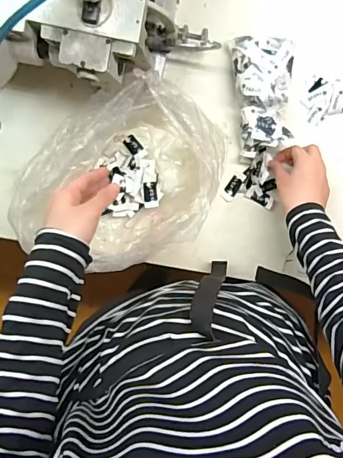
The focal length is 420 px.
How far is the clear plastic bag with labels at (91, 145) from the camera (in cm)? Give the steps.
Edges: (26, 253), (185, 94)
Actual size ≈ 31.1 cm
Apparent size = √((185 - 26)² + (253 - 94)²) = 225 px
Depth = focal length × actual size / apparent size = 420 × 31.1 / 225 = 58.1 cm
